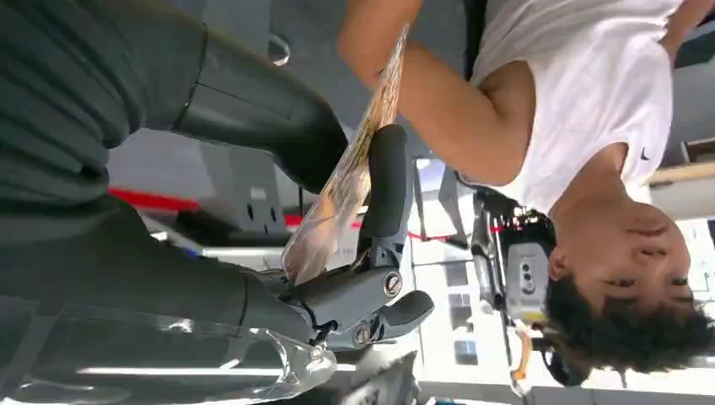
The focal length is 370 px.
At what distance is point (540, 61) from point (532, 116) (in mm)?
89

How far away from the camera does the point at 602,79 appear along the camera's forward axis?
571 mm

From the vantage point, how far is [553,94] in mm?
561

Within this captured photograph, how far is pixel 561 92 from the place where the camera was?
0.562 metres

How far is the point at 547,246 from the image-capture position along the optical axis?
5.095 feet

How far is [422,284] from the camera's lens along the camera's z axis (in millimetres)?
5285

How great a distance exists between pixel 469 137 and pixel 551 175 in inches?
6.81

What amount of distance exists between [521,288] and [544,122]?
118.5 centimetres

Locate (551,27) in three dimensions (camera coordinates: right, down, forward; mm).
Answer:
(309, -284, 579)

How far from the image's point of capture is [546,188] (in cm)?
61.9

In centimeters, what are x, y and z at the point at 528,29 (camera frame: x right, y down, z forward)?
(28.1, -29.1, 59.8)

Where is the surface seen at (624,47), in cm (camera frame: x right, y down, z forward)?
(41.7, -24.6, 56.5)

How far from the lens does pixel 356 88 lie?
2226 mm

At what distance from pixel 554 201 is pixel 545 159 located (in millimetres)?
85

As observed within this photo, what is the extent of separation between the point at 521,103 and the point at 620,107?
0.548 feet

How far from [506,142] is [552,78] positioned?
119 mm

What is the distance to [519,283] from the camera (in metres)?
1.570

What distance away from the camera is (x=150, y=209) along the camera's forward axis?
3.649 feet
